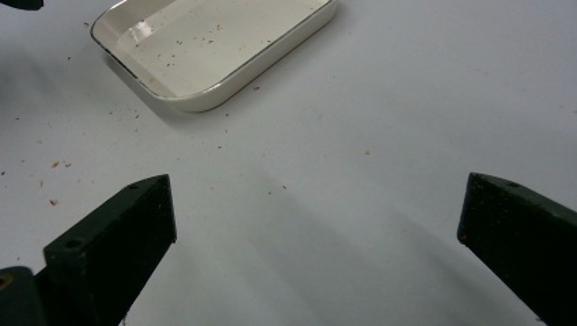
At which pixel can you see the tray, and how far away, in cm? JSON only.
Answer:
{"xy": [210, 41], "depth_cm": 21.0}

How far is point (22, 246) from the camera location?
14.7 centimetres

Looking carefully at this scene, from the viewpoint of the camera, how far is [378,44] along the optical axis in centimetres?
18.4

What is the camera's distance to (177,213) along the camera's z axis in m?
0.142

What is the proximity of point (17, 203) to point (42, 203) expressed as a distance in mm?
17

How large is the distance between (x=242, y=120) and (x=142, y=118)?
6.7 cm

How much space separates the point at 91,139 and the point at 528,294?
214mm

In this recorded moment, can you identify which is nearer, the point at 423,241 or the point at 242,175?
the point at 423,241

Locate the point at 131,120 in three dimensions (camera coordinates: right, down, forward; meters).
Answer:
(-0.098, -0.027, 0.185)

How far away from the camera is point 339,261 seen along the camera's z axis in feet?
0.386

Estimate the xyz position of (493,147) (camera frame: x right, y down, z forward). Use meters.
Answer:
(0.093, -0.007, 0.133)

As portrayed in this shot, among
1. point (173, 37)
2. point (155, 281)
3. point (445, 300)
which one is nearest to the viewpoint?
point (445, 300)

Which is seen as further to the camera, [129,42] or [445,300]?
[129,42]

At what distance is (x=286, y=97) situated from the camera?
172 millimetres

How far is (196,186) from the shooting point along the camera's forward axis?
0.489ft

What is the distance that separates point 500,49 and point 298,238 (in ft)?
0.505

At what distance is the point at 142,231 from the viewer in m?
0.075

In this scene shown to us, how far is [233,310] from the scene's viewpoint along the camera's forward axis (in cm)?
11.5
